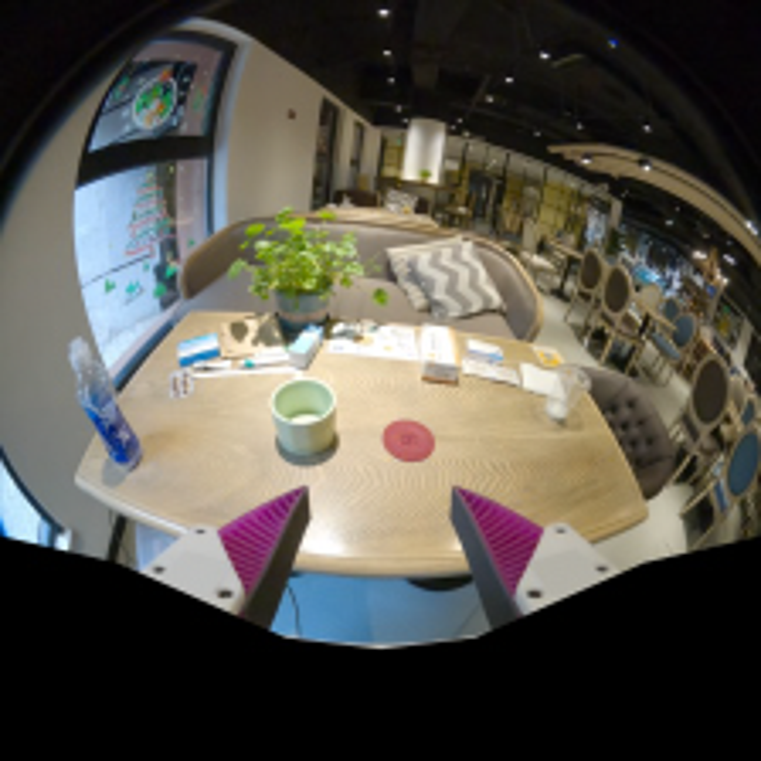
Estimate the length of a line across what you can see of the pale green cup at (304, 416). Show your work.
Real size ≈ 12.2 cm
Edge pixels: (304, 378), (304, 453)
Size in pixels = 453 - 378 = 75 px
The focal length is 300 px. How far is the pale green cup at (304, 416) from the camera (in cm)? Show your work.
Depth = focal length * real size / size in pixels = 300 * 12.2 / 75 = 48.8 cm
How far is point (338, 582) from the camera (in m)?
0.832
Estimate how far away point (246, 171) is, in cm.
158.1
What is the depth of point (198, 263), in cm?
123.4
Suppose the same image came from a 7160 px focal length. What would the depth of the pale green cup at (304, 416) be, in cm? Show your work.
Depth = focal length * real size / size in pixels = 7160 * 12.2 / 75 = 1164.7 cm
